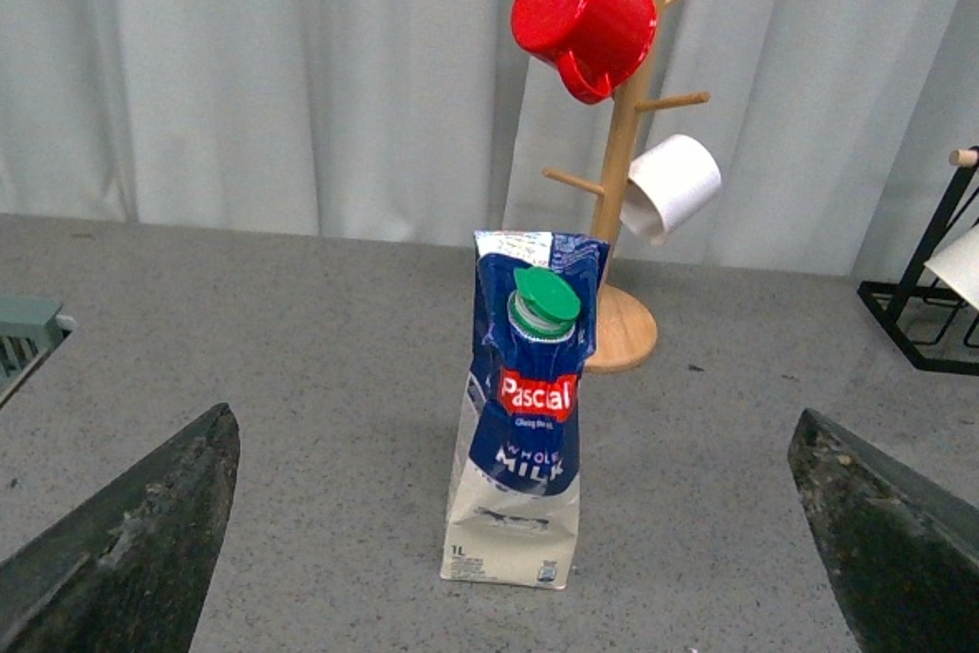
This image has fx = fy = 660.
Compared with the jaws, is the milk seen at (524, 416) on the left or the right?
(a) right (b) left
a
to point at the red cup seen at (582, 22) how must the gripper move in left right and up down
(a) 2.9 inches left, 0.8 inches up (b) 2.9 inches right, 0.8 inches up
b
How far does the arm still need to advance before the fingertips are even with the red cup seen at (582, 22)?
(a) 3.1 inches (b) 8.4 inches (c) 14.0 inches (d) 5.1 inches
c
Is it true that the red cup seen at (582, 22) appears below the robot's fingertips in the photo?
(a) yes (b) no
b
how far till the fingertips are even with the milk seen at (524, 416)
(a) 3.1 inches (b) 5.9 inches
b
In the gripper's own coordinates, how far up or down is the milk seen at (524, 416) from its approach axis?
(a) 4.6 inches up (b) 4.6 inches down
b
